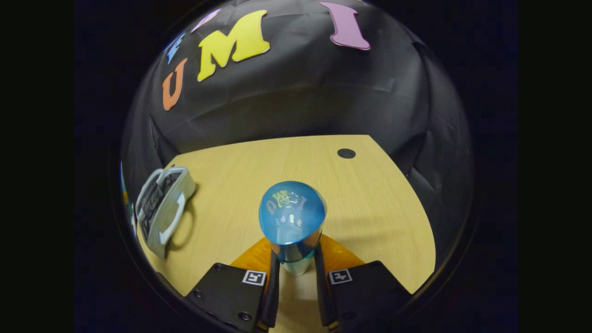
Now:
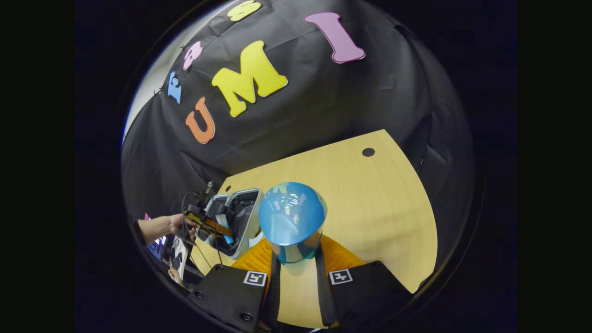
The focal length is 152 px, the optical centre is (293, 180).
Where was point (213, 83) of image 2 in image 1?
[200, 44]
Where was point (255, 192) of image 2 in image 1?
[180, 172]
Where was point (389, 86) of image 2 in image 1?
[386, 88]
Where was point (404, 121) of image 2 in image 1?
[395, 132]
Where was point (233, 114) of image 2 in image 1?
[199, 77]
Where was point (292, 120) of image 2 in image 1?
[259, 98]
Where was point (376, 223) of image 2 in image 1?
hidden
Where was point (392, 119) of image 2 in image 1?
[381, 126]
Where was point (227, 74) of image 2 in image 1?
[215, 36]
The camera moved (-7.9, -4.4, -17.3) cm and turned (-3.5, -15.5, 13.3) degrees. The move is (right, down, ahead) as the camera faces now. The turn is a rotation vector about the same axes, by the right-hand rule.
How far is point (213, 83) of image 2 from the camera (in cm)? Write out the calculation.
Same point in image 1: (200, 44)
Lens distortion: too large to triangulate
Depth ≈ 54.3 cm
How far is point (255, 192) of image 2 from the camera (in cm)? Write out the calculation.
Same point in image 1: (180, 172)
Lens distortion: too large to triangulate
Depth ≈ 62.9 cm
